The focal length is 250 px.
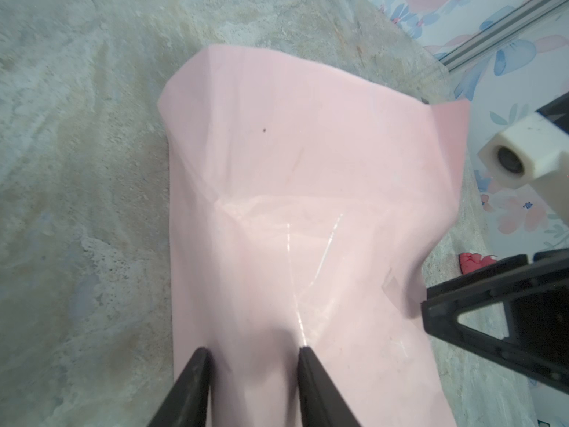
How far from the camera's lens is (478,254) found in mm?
425

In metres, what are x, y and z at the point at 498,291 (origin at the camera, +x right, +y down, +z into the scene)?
(0.108, 0.037, 0.139)

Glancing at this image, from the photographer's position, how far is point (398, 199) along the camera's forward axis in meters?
0.14

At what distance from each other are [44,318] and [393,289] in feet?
0.55

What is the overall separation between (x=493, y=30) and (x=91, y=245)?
0.80 meters

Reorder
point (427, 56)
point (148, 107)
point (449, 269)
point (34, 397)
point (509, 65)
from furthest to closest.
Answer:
point (509, 65)
point (427, 56)
point (449, 269)
point (148, 107)
point (34, 397)

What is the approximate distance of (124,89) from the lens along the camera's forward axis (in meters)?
0.14

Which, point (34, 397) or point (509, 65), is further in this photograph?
point (509, 65)

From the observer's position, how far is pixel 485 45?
1.952 ft

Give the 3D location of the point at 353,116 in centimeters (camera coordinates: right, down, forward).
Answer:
(3.0, -4.1, 11.7)

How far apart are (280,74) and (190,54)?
129 mm

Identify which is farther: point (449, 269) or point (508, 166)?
point (449, 269)

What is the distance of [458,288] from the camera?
6.35 inches

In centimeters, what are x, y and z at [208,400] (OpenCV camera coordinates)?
(-2.6, 5.9, 8.0)

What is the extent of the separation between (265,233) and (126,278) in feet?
0.29

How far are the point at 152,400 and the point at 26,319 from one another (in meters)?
0.07

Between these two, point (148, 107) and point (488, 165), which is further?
point (488, 165)

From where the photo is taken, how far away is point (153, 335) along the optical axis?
0.418 ft

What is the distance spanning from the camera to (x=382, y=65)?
1.306 feet

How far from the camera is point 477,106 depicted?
0.63 metres

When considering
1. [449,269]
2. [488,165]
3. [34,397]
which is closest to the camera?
[34,397]

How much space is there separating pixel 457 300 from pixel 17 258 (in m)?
0.22

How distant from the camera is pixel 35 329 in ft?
0.32
